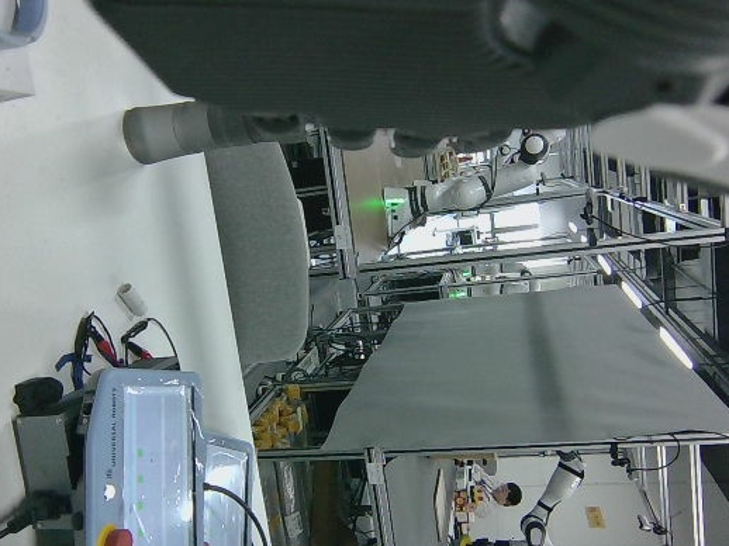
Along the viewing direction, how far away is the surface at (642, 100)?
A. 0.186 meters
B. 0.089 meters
B
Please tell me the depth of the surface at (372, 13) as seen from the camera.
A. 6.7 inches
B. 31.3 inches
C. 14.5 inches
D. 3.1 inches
D
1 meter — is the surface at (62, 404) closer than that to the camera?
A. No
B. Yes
B
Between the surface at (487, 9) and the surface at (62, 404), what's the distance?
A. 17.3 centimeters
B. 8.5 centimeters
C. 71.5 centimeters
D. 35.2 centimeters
C
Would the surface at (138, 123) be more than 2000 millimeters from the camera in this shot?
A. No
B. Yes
A
